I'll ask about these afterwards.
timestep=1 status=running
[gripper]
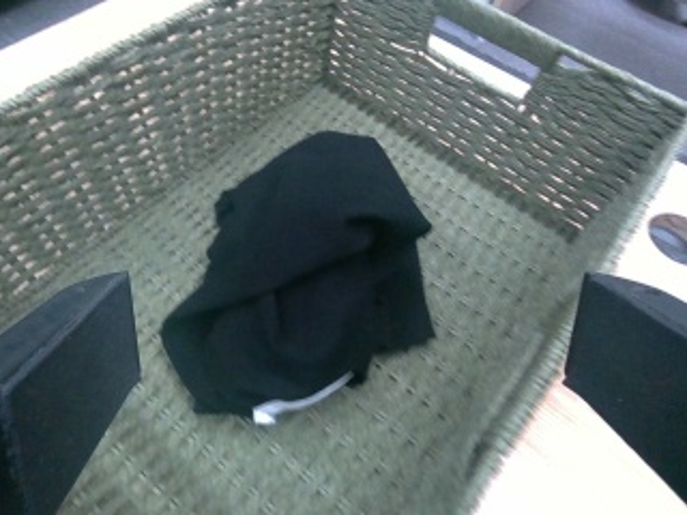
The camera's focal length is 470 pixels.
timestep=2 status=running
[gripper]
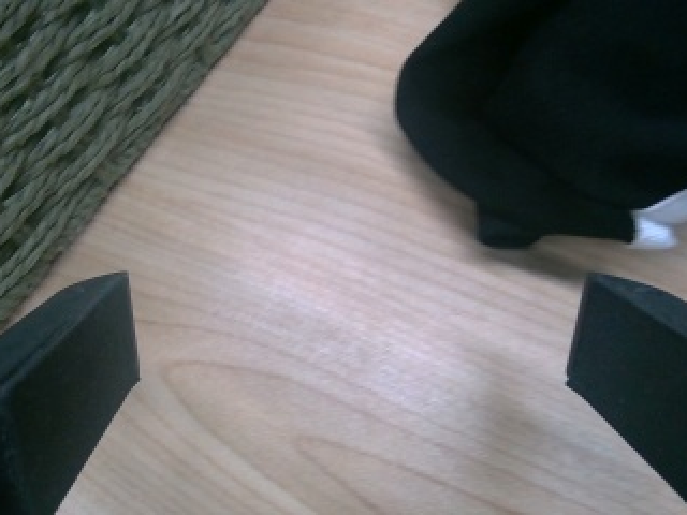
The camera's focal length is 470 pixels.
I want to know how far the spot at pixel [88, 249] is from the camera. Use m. 0.133
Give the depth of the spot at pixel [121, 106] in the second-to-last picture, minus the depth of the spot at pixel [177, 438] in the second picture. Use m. 0.144
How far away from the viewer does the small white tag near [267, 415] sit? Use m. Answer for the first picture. 0.240
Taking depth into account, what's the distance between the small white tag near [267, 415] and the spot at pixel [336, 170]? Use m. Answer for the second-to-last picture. 0.137
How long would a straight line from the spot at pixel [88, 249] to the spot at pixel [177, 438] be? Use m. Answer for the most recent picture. 0.062
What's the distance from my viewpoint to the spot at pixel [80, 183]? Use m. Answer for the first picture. 0.265
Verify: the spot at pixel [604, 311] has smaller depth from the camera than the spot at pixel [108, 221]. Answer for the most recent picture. Yes
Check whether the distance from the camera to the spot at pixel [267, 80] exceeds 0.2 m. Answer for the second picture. No
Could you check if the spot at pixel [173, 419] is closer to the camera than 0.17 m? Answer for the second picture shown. Yes
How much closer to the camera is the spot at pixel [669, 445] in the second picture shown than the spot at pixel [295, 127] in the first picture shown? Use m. 0.311
